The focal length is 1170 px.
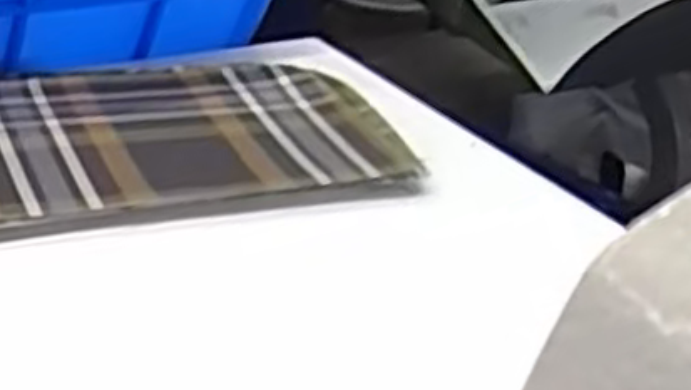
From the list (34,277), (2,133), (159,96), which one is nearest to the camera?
(34,277)

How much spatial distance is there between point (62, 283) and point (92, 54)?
21.5 centimetres

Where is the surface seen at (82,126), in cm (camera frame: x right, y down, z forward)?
(-13.4, -3.5, 59.1)

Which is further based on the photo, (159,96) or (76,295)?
(159,96)

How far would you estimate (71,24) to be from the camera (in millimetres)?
667

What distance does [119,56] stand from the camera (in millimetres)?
700

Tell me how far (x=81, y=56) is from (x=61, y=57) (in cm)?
1.3

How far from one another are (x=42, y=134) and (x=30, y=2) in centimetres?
9.9

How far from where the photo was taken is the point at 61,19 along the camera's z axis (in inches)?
26.01

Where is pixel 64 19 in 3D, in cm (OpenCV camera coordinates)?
(-16.1, -10.1, 66.2)

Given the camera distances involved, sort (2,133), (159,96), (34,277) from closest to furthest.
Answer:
(34,277) < (2,133) < (159,96)

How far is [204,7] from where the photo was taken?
28.19 inches

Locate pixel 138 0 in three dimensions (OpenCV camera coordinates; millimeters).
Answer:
(-122, -114, 680)

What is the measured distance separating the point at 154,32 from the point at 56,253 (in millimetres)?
229

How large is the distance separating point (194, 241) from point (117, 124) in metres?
0.100

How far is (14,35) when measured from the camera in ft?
2.136

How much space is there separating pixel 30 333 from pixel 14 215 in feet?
0.174

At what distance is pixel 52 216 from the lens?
0.512m

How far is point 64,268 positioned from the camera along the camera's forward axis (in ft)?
1.688

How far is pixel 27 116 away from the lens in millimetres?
599

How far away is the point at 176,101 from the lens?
0.636m

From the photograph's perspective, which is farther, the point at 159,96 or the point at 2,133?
the point at 159,96

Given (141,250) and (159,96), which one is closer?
(141,250)
